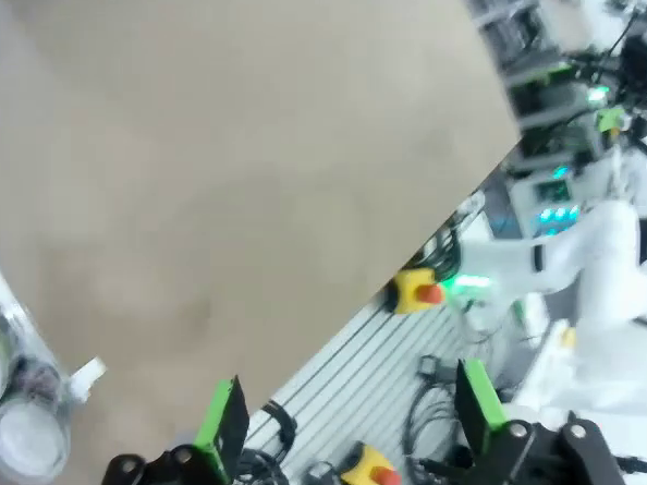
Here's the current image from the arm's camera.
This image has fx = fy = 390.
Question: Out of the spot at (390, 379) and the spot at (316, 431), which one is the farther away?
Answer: spot at (390, 379)

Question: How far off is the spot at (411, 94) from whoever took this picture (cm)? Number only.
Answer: 59.5

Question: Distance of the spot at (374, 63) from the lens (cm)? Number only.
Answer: 55.1

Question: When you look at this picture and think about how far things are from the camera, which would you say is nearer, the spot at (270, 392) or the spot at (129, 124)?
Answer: spot at (129, 124)

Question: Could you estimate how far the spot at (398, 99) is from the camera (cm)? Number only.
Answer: 57.6

